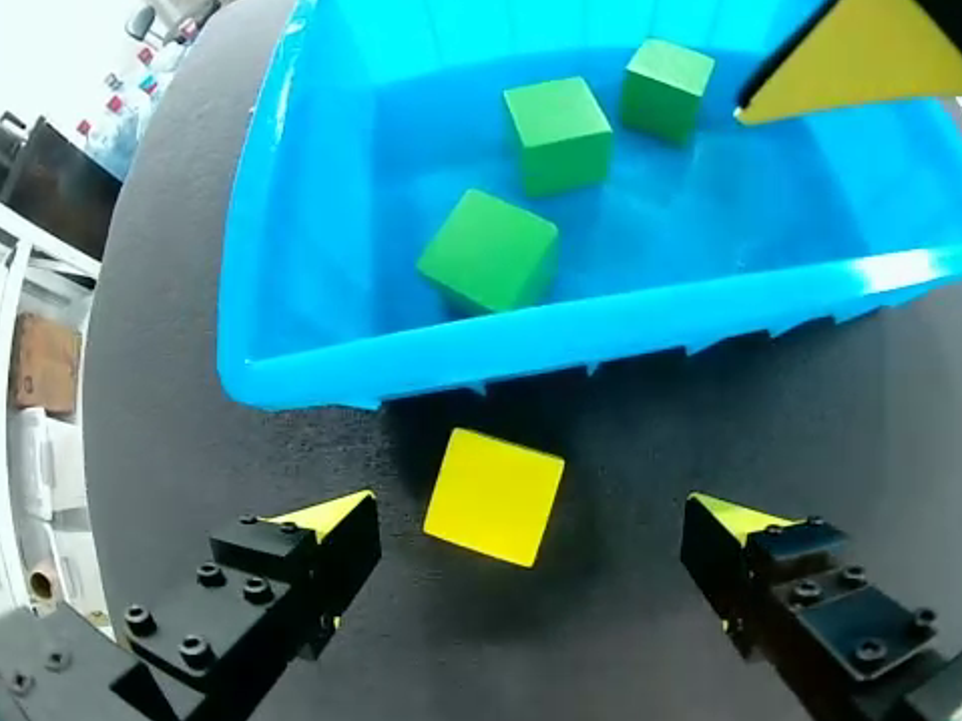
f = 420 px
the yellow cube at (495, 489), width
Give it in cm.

Maybe 2.9 cm.

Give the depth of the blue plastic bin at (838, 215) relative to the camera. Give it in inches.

Roughly 5.6 in from the viewpoint.

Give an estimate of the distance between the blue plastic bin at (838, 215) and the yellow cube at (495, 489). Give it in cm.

My estimate is 17.6 cm.

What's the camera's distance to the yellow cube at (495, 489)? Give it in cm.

The depth is 10.3 cm.

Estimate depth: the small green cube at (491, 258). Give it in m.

That's 0.111 m.

